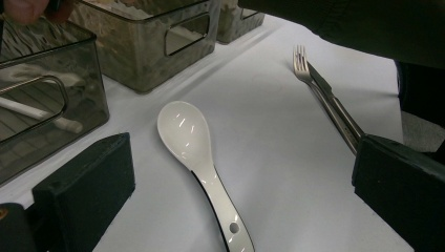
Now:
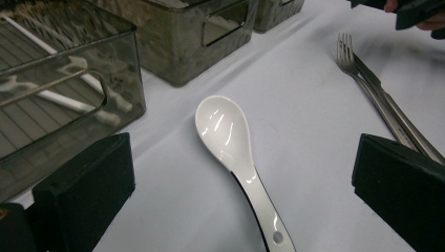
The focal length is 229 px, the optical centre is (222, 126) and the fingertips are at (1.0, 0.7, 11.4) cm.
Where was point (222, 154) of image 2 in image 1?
[183, 155]
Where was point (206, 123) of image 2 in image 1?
[167, 126]
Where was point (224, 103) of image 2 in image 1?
[185, 108]
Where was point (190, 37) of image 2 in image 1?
[152, 46]
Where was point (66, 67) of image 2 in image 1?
[22, 74]
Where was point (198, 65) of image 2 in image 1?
[163, 74]
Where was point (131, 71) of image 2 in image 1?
[93, 79]
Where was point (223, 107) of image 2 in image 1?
[184, 112]
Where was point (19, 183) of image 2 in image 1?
out of view
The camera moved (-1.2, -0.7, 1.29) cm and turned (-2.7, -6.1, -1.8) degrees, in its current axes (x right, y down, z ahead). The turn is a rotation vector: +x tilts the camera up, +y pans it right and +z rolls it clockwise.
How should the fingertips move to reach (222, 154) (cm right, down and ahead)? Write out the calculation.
Match in image 1: (183, 155)
Lens distortion: small
With the camera's turn undone = (183, 155) rotated by (2.7, 6.1, 1.8) degrees = (207, 143)
Parallax in x = 207 - 222 = -15 px
Pixels from centre = 207 - 222 = -15 px
Depth = (focal length * move right - pixels from centre * move ahead) / parallax = (229 * (-1.2) - (-15) * 1.29) / (-15) = (-274.8 - (-19.35)) / (-15) = -255.45 / (-15) = 17.0 cm
Right of the camera = (x - centre x) * depth / focal length = (222 - 222) * 17.0 / 229 = 0.0 cm
Down from the camera = (y - centre y) * depth / focal length = (154 - 126) * 17.0 / 229 = 2.1 cm
Offset = (right, down, depth) - fingertips = (0.0, 2.1, 17.0) - (1.0, 0.7, 11.4) = (-1.0, 1.4, 5.6) cm
Between the fingers? no
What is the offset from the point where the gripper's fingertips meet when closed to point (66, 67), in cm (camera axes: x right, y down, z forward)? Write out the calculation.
Match in image 1: (22, 74)
Lens distortion: small
With the camera's turn undone = (22, 74) rotated by (2.7, 6.1, 1.8) degrees = (61, 62)
Parallax in x = 61 - 66 = -5 px, too small to triangulate
Estimated depth ≈ 12.8 cm
Right of the camera = (x - centre x) * depth / focal length = (66 - 222) * 12.8 / 229 = -8.7 cm
Down from the camera = (y - centre y) * depth / focal length = (67 - 126) * 12.8 / 229 = -3.3 cm
Offset = (right, down, depth) - fingertips = (-8.7, -3.3, 12.8) - (1.0, 0.7, 11.4) = (-9.7, -4.0, 1.4) cm
Between the fingers? no
